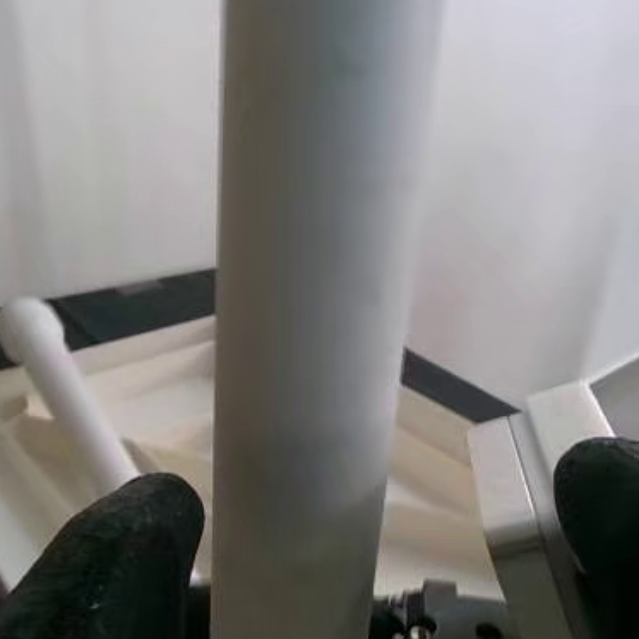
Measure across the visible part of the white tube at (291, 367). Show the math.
Physical size ≈ 2.5 cm
Edge pixels: (215, 363), (398, 374)
Apparent size = sqrt((398 - 215)^2 + (374 - 363)^2) = 183 px
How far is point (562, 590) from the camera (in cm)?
10.6
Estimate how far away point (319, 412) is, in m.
0.092
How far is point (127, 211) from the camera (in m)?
0.836
